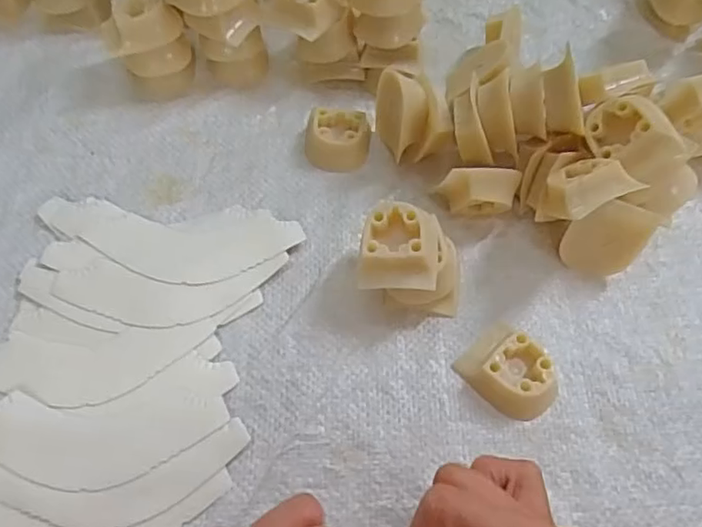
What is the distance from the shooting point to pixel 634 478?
277 millimetres

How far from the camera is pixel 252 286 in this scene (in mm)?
309

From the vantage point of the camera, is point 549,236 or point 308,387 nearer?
point 308,387

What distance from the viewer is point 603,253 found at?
313 mm

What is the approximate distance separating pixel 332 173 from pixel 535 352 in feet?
0.502

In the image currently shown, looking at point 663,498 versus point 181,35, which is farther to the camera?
point 181,35

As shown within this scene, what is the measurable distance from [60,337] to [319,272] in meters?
0.134

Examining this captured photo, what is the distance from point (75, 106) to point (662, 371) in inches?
14.55

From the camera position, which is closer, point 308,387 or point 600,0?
point 308,387

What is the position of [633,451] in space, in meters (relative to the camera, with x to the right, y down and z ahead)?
(0.137, 0.091, 0.282)

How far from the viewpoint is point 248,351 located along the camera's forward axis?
0.295 m

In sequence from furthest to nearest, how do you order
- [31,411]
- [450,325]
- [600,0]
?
1. [600,0]
2. [450,325]
3. [31,411]

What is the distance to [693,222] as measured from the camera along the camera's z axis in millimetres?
344

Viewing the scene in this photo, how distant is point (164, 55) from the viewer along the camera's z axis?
35.1 cm

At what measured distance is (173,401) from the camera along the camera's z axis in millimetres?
277

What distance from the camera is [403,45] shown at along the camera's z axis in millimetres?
358

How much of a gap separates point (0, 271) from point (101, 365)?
0.082 m

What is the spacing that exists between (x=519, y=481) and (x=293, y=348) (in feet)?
0.409

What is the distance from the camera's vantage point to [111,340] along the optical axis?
29.2 centimetres

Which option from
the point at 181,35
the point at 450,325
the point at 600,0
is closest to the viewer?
the point at 450,325

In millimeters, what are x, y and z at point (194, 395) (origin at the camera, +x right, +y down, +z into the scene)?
(-75, 63, 280)

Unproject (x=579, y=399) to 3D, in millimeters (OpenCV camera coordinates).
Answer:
(115, 68, 292)

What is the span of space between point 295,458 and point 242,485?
26mm
